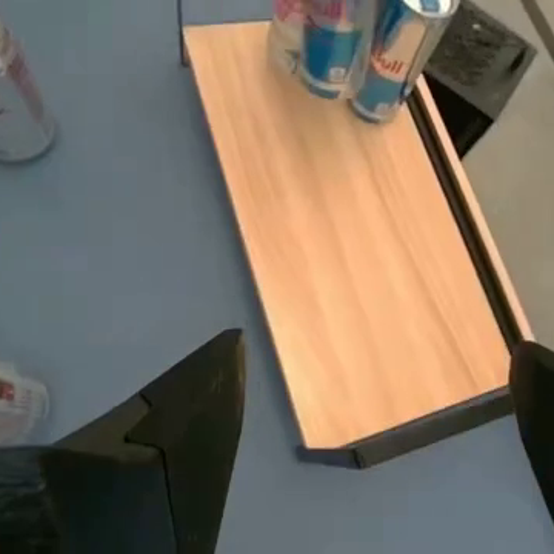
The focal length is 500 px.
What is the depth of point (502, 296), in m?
0.491
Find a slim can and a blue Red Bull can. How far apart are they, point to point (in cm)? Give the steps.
Slim can: at (407, 46), depth ≈ 39.1 cm
Blue Red Bull can: at (319, 76), depth ≈ 40.3 cm
Offset in the image plane ≈ 7.2 cm
Depth offset = 40.3 - 39.1 = 1.2 cm
Total distance = √(offset in the image plane² + depth offset²) = √(7.2² + 1.2²) = 7.3 cm
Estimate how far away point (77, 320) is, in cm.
40.2
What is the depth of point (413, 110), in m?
0.528
